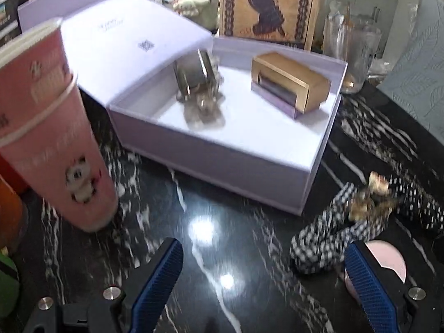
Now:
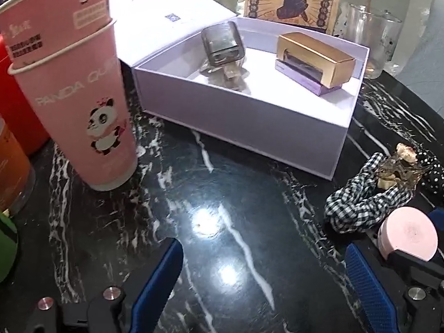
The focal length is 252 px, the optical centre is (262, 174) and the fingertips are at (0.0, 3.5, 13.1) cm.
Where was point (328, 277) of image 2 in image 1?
[293, 312]
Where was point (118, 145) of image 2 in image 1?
[96, 194]
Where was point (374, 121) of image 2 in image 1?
[351, 143]
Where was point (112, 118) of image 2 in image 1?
[86, 172]
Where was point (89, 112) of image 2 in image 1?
[64, 172]
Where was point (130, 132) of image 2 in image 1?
[108, 176]
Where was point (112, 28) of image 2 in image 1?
[75, 88]
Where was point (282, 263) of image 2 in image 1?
[250, 299]
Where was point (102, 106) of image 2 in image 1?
[75, 164]
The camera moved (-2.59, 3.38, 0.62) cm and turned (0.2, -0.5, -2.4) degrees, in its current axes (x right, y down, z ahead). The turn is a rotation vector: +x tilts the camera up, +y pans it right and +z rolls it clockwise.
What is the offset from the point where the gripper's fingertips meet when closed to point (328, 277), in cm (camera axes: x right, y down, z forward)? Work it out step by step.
Same point in image 1: (293, 312)
Lens distortion: large, but it mostly cancels out here
Without the rotation = (293, 312) rotated by (-0.2, 0.5, 2.4) degrees = (289, 315)
Shift in x = 289 - 328 = -39 px
Pixels from centre = 289 - 262 = 27 px
Depth = (focal length * move right - pixels from centre * move ahead) / shift = (252 * (-2.59) - 27 * 0.62) / (-39) = (-652.68 - 16.74) / (-39) = -669.42 / (-39) = 17.2 cm
Right of the camera ≈ 4.9 cm
Down from the camera ≈ 7.6 cm
Offset = (right, down, depth) - fingertips = (4.9, 7.6, 17.2) - (0.0, 3.5, 13.1) = (4.9, 4.1, 4.1) cm
Between the fingers? no
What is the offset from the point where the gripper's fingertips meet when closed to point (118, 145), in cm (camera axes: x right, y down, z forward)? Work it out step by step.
Same point in image 1: (96, 194)
Lens distortion: too large to triangulate
Depth by eye ≈ 17.3 cm
Right of the camera ≈ -11.2 cm
Down from the camera ≈ -2.2 cm
Offset = (right, down, depth) - fingertips = (-11.2, -2.2, 17.3) - (0.0, 3.5, 13.1) = (-11.2, -5.7, 4.2) cm
Between the fingers? no
